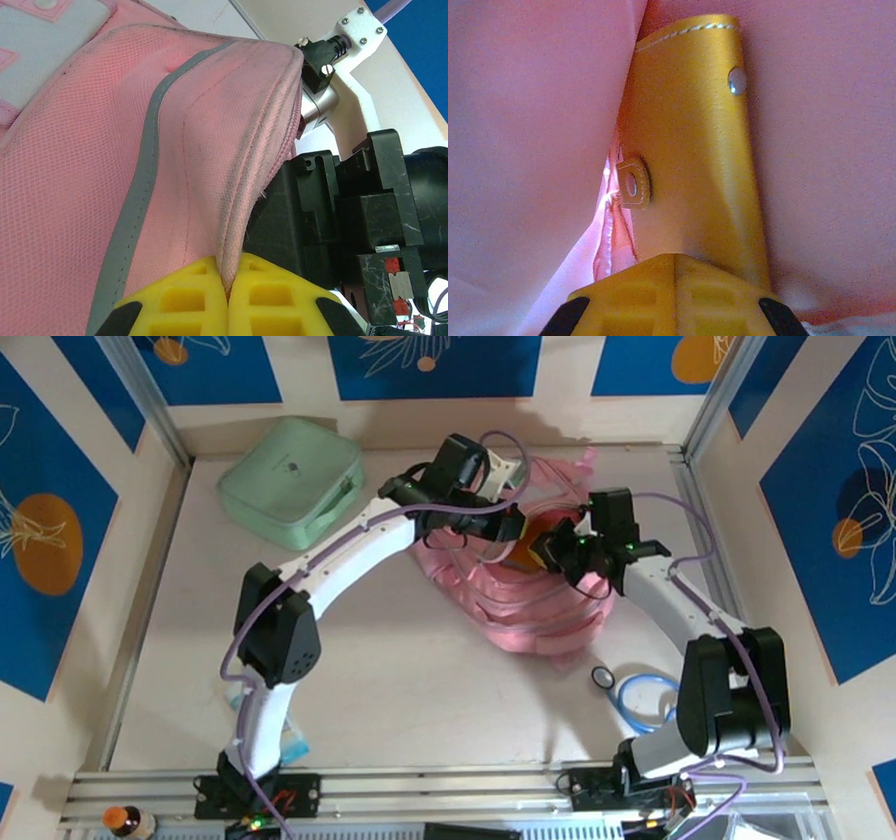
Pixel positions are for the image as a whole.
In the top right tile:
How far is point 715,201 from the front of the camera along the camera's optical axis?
0.080 m

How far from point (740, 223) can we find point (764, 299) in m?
0.022

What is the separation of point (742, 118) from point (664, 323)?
55 mm

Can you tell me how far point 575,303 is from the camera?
0.199ft

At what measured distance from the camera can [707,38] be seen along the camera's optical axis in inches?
2.97

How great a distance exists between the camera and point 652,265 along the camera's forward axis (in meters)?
0.080

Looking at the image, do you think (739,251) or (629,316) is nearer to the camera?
(629,316)

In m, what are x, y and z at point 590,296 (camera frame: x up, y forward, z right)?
(-0.030, 0.064, -0.018)

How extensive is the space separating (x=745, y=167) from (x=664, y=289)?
0.039 metres

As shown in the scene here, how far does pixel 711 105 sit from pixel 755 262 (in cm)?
4.7

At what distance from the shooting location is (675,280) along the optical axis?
7.0cm

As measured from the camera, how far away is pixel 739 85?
0.077 meters

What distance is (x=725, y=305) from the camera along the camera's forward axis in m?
0.061

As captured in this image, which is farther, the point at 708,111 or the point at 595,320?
the point at 708,111

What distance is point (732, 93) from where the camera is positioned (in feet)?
0.252

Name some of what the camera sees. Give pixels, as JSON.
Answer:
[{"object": "small tan-yellow oblong pencil case", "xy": [693, 154]}]

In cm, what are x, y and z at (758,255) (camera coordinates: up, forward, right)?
(-2.6, 7.9, 2.6)
